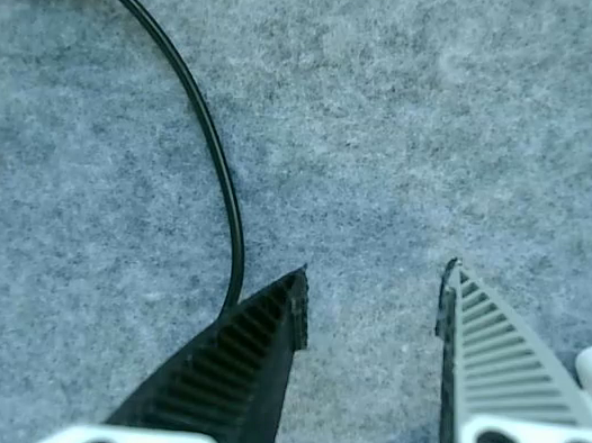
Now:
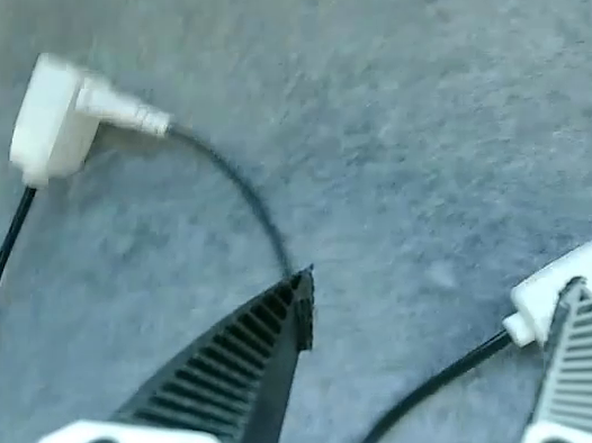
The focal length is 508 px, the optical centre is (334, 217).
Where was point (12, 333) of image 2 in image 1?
out of view
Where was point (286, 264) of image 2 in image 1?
[241, 238]
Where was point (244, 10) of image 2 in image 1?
out of view
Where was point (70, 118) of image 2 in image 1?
out of view
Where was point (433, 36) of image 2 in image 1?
out of view
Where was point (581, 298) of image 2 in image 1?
on the gripper
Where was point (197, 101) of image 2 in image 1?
out of view
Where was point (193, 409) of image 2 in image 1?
on the gripper
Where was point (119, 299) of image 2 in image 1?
out of view
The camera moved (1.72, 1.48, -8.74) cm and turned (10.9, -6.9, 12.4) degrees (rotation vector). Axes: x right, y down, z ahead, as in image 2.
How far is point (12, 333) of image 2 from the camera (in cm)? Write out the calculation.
Match in image 1: out of view, so can't triangulate
Depth ≈ 25.6 cm
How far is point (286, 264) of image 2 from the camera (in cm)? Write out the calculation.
Match in image 1: (241, 238)
Lens distortion: small
Without the rotation = (241, 238) rotated by (-10.9, 6.9, -12.4) degrees = (318, 349)
Parallax in y = 349 - 264 = 85 px
Pixels from centre = 349 - 217 = 132 px
Depth = (focal length * move down - pixels from centre * move ahead) / parallax = (508 * 1.48 - 132 * (-8.74)) / 85 = (751.84 - (-1153.68)) / 85 = 1905.52 / 85 = 22.4 cm
